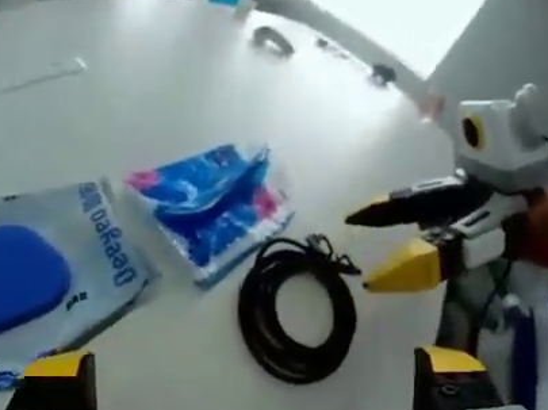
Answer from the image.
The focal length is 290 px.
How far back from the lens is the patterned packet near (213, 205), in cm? That's 21.9 centimeters.
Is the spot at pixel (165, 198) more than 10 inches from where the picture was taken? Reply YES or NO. NO.
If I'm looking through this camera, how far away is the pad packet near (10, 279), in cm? Estimated at 11.9 centimeters.
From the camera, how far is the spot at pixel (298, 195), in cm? The camera is 32.2 centimeters from the spot at pixel (298, 195).
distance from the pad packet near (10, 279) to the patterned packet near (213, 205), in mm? I get 162 millimeters.
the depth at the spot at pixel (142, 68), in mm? I'd estimate 370 millimeters.
